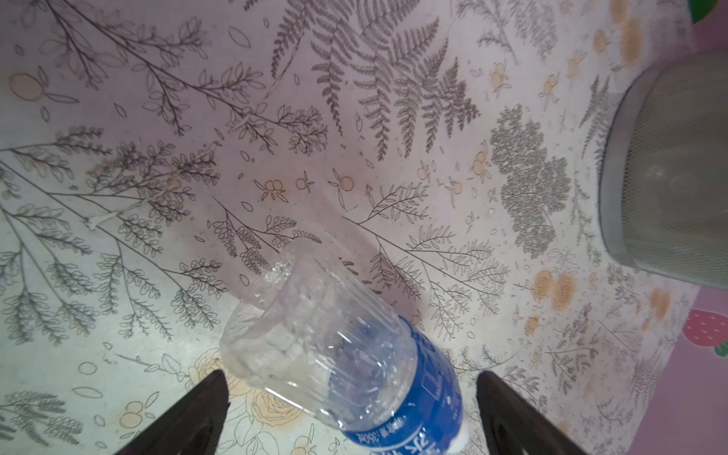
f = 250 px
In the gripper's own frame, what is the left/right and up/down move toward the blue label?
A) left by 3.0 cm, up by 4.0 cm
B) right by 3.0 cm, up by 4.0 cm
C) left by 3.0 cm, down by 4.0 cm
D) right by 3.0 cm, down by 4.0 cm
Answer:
D)
